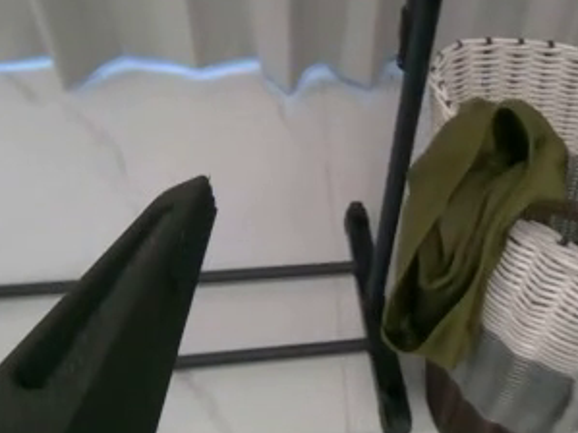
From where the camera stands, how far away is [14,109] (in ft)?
4.18

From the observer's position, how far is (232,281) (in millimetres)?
997

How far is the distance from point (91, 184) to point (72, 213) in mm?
70

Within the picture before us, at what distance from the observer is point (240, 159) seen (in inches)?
46.90

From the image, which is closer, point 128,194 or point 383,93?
point 128,194

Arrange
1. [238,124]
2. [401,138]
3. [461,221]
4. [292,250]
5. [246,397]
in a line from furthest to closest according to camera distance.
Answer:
[238,124], [292,250], [246,397], [401,138], [461,221]

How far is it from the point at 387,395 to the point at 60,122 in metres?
0.80

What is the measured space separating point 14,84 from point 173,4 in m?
0.35

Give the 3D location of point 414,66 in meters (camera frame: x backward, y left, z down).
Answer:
(-0.629, -0.129, -0.154)

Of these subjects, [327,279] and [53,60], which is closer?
[327,279]

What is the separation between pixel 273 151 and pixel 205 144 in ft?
0.42

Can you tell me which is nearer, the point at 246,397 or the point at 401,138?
the point at 401,138

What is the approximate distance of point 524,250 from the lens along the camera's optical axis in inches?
18.98

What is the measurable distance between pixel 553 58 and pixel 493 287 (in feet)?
1.00

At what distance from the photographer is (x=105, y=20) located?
1280 millimetres

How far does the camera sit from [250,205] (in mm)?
1112

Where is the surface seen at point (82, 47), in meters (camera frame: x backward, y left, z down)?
(-1.290, 0.391, -0.328)

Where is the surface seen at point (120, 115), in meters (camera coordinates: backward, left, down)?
(-1.269, 0.314, -0.195)

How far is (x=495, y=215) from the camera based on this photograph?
46.2 centimetres

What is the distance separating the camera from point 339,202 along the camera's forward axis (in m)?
1.12

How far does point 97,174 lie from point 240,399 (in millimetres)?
504

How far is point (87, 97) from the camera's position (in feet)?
4.27

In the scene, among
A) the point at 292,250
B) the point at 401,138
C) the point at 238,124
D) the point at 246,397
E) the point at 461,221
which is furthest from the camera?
the point at 238,124
